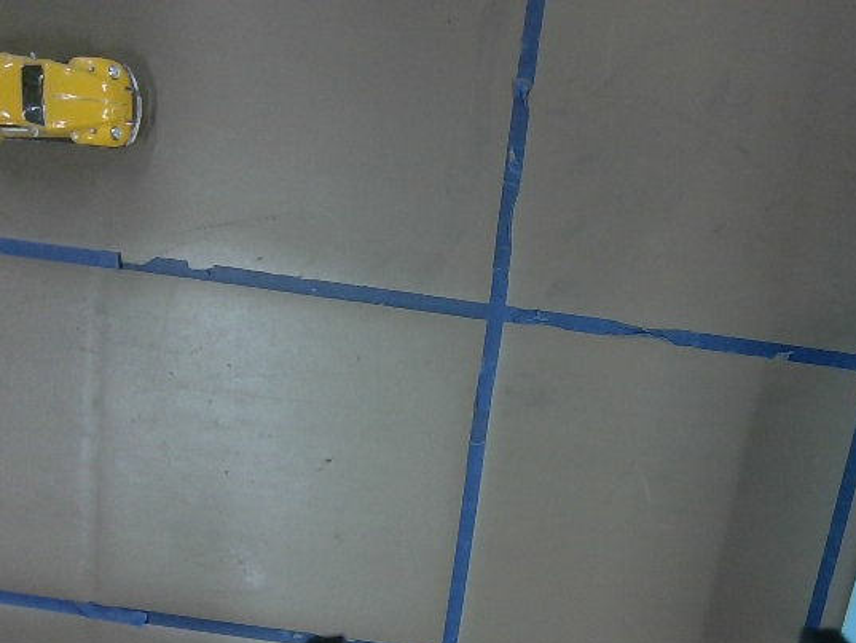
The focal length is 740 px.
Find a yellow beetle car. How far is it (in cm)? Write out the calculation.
Position in the image: (83, 99)
Edge pixels: (68, 139), (72, 60)
Apparent span = √((72 - 68)² + (139 - 60)²) = 79 px
True span ≈ 4.3 cm
Distance = focal length · true span / apparent span = 740 · 4.3 / 79 = 40.3 cm
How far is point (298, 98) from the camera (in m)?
0.432
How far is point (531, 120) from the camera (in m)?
0.431
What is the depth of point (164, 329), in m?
0.462
